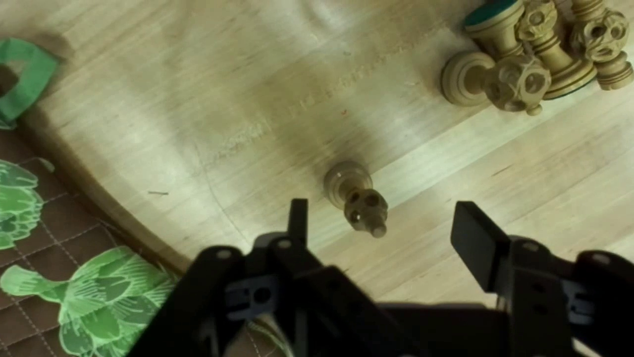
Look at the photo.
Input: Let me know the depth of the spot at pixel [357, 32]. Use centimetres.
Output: 19.3 cm
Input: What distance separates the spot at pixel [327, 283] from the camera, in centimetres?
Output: 9.3 cm
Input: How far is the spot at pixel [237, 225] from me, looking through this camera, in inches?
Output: 8.6 in
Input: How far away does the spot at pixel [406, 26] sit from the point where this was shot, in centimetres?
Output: 19.4 cm
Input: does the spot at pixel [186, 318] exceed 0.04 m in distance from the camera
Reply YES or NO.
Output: YES
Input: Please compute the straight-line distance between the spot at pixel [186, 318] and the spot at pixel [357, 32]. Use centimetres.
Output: 16.2 cm
